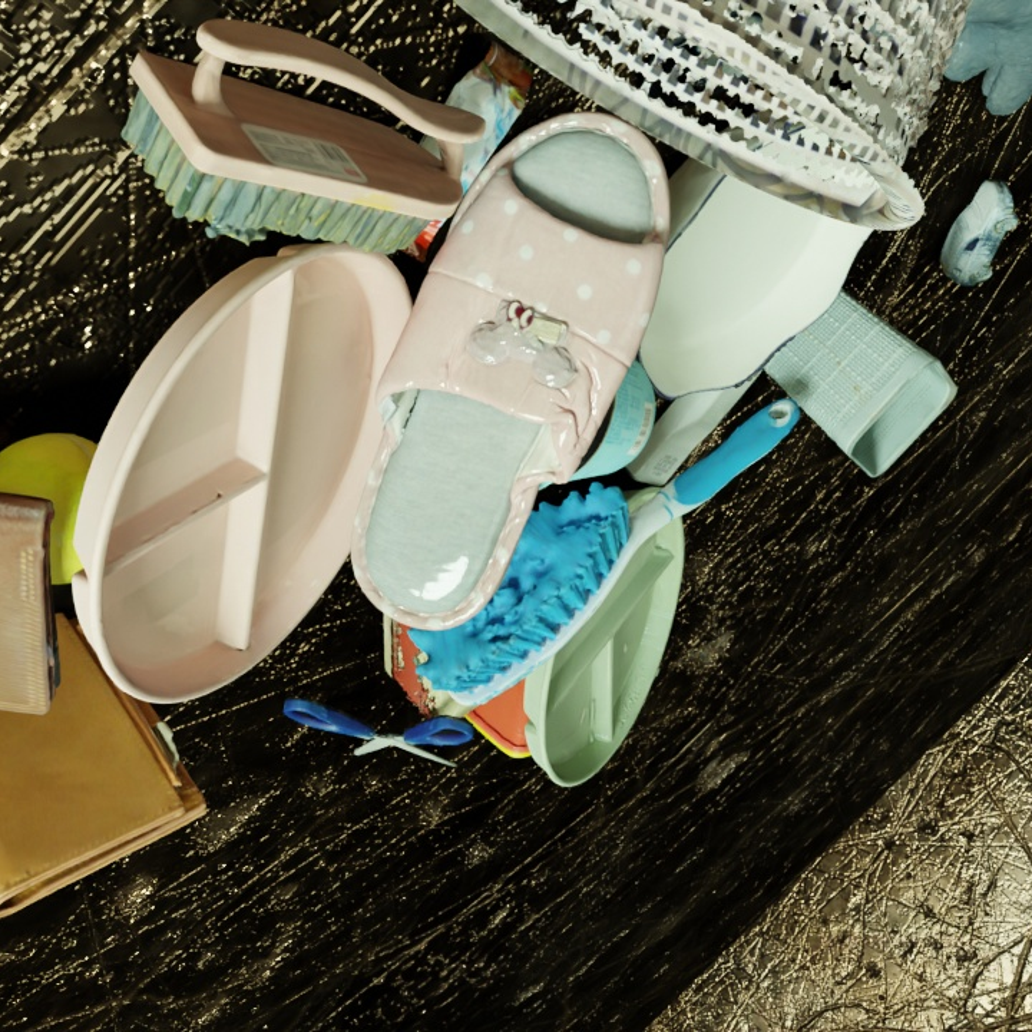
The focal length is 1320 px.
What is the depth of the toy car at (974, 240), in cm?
102.3
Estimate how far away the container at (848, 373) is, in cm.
95.9
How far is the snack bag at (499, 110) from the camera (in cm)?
60.5
